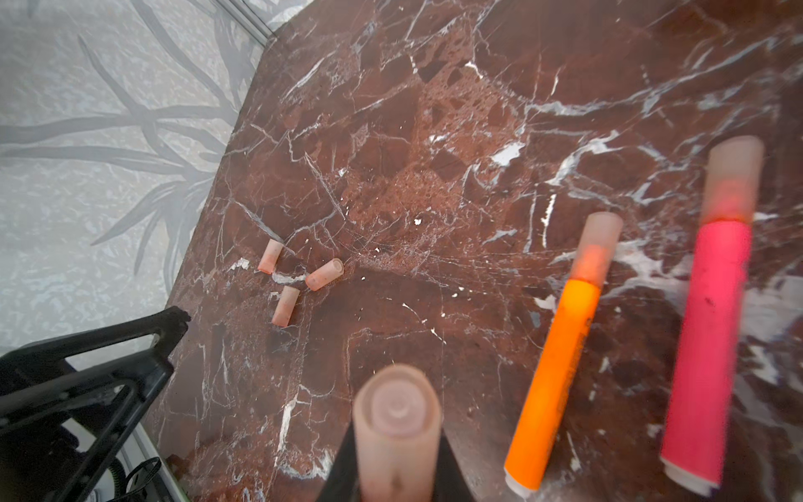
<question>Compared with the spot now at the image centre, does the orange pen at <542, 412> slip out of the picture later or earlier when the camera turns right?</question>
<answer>later</answer>
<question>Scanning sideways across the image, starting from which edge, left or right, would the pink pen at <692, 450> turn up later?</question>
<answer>left</answer>
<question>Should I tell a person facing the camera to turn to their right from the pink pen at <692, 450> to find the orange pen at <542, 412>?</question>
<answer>yes</answer>
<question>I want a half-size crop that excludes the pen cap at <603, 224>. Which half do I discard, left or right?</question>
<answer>right</answer>
